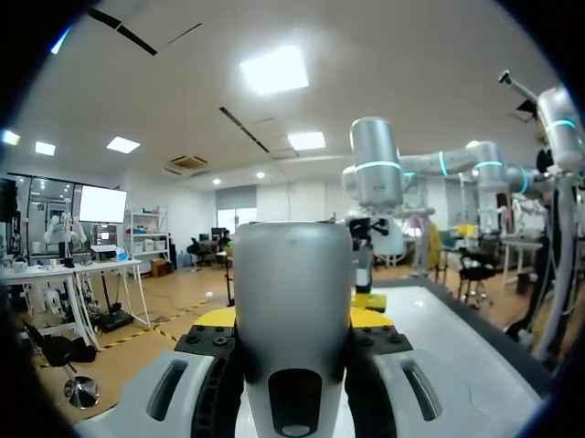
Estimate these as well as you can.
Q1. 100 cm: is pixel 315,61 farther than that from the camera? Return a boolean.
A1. true

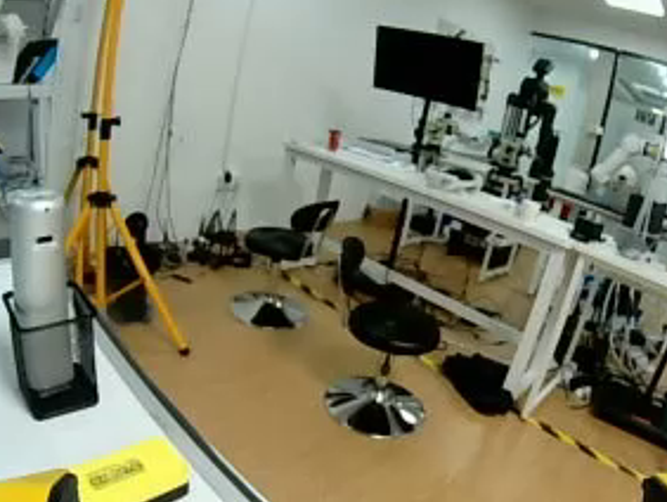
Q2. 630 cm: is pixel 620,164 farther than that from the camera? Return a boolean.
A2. false

